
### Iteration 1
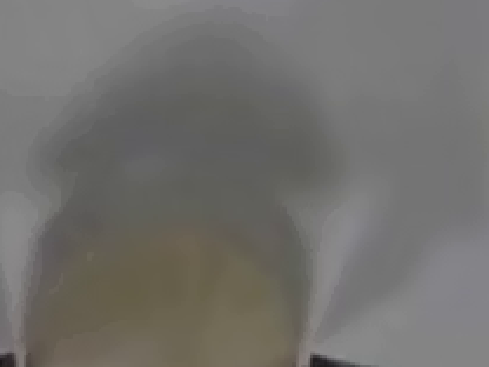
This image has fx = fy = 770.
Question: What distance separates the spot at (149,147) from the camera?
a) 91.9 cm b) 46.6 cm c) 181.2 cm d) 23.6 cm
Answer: d

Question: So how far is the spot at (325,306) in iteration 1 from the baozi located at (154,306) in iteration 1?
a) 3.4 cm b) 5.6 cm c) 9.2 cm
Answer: b


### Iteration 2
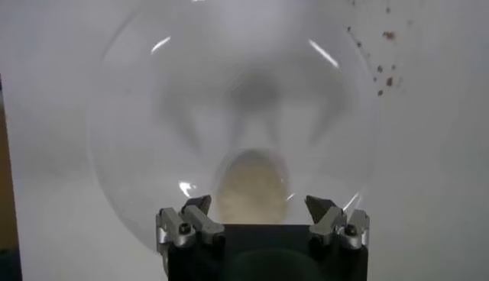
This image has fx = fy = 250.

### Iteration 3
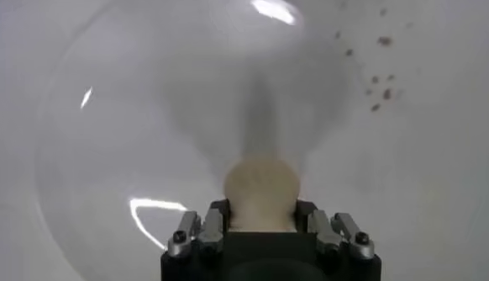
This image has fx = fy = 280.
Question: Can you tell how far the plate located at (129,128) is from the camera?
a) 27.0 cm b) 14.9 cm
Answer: a

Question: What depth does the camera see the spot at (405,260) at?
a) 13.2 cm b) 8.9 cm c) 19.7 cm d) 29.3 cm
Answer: d

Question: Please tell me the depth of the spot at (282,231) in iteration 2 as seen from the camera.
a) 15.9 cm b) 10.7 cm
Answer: a

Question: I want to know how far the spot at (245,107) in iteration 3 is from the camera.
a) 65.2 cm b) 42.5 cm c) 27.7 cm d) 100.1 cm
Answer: c

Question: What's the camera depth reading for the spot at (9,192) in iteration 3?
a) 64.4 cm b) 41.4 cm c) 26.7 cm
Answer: c

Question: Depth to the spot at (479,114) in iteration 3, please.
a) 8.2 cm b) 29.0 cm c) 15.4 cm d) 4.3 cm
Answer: b

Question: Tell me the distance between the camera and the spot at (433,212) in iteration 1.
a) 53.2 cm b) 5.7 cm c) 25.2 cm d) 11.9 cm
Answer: c

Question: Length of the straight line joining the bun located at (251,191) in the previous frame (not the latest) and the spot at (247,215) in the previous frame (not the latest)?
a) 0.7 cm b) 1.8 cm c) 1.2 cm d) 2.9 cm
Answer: d

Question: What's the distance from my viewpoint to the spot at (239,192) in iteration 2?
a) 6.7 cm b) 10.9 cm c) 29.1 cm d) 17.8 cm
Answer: c

